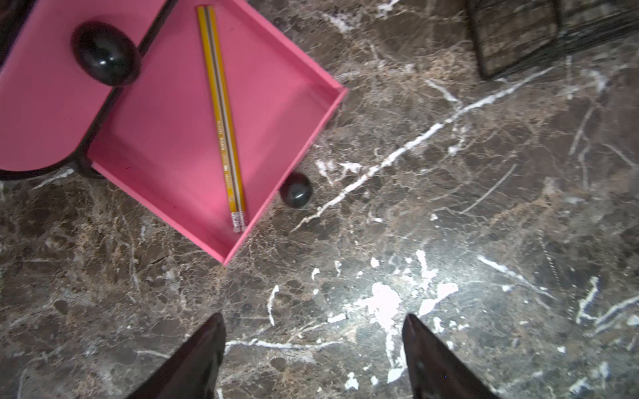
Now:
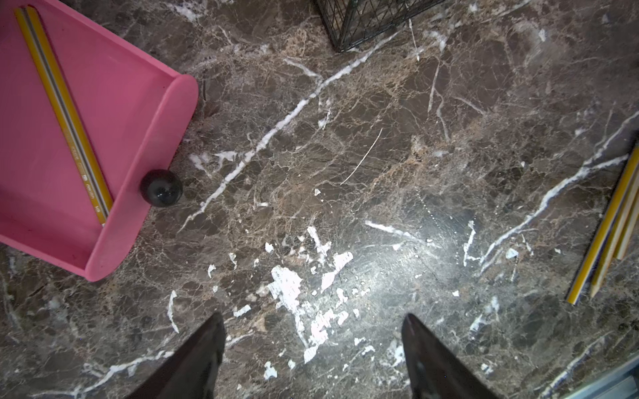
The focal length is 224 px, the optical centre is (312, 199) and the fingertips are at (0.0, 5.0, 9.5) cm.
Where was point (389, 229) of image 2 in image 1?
[502, 268]
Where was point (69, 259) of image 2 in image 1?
[206, 241]
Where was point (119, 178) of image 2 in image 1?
[252, 173]
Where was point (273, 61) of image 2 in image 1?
[414, 81]
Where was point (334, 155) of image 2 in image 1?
[459, 183]
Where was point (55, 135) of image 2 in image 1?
[206, 124]
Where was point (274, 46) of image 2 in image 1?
[419, 66]
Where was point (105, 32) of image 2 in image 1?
[279, 35]
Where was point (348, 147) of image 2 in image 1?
[475, 178]
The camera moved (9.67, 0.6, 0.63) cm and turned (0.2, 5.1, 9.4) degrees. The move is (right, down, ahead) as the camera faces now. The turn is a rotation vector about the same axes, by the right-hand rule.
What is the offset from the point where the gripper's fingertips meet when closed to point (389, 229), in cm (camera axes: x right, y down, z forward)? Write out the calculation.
In image 1: (502, 268)
Lens distortion: small
Corrected for the turn = (502, 268) rotated by (-0.2, -5.1, -9.4) degrees = (478, 236)
Shift in x = 478 - 389 = 89 px
Pixels from centre = 478 - 312 = 166 px
Depth = (focal length * move right - pixels from centre * move ahead) / shift = (224 * 9.67 - 166 * 0.63) / 89 = (2166.08 - 104.58) / 89 = 2061.5 / 89 = 23.2 cm
Right of the camera: about 8.0 cm
Down from the camera: about 2.9 cm
Offset = (right, down, depth) - fingertips = (8.0, 2.9, 23.2) - (0.0, 5.0, 9.5) = (8.0, -2.1, 13.7) cm
Would closing now pinch that exact spot? no
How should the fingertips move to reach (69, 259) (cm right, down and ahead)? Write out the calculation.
In image 1: (206, 241)
Lens distortion: small
Corrected for the turn = (206, 241) rotated by (-0.2, -5.1, -9.4) degrees = (189, 263)
Shift in x = 189 - 69 = 120 px
Pixels from centre = 189 - 312 = -123 px
Depth = (focal length * move right - pixels from centre * move ahead) / shift = (224 * 9.67 - (-123) * 0.63) / 120 = (2166.08 - (-77.49)) / 120 = 2243.57 / 120 = 18.7 cm
Right of the camera: about -20.4 cm
Down from the camera: about 4.7 cm
Offset = (right, down, depth) - fingertips = (-20.4, 4.7, 18.7) - (0.0, 5.0, 9.5) = (-20.4, -0.3, 9.2) cm
Would closing now pinch that exact spot? no
